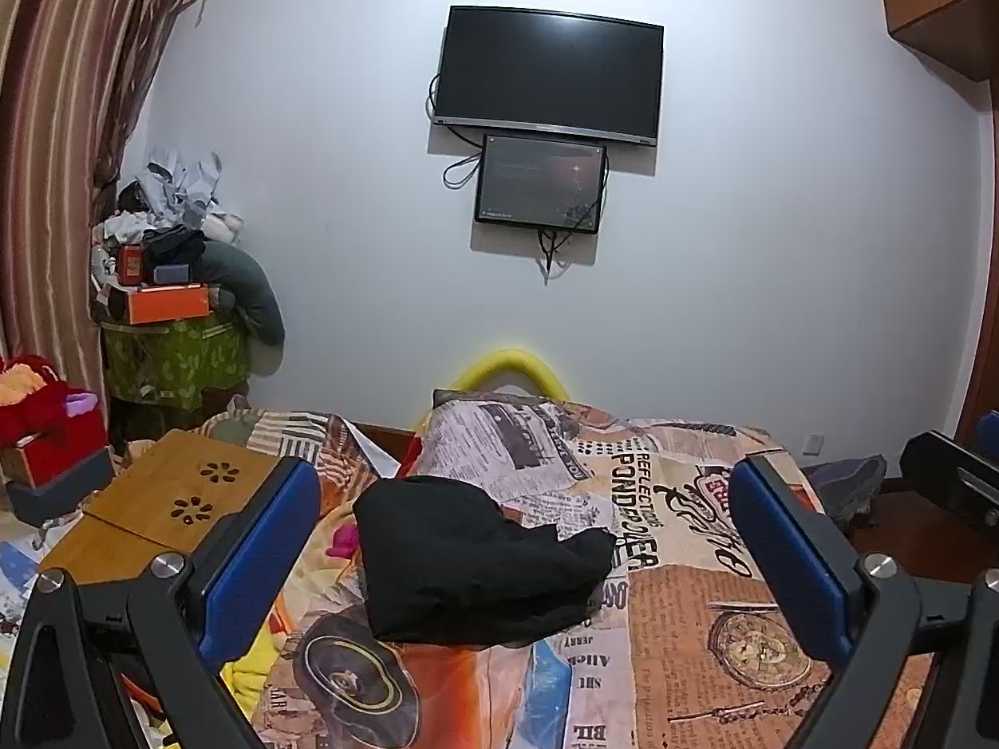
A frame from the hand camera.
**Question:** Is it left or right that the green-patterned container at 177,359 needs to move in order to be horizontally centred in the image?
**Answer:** Right

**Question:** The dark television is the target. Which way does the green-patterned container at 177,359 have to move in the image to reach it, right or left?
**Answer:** Right

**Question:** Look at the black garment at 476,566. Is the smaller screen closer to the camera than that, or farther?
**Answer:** Farther

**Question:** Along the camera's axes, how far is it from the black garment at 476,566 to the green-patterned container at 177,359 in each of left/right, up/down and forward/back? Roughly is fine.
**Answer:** Left: 102 cm, then up: 12 cm, then forward: 80 cm

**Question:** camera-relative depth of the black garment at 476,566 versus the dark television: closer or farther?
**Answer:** Closer

